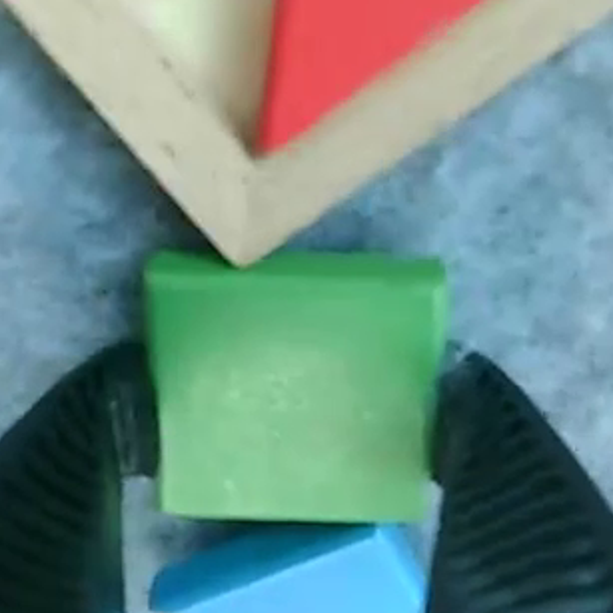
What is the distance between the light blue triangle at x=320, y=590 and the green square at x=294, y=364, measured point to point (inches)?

1.5 in

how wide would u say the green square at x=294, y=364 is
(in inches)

1.3 in

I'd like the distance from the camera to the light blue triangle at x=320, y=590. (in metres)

0.120 m

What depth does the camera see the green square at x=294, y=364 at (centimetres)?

10.3 cm

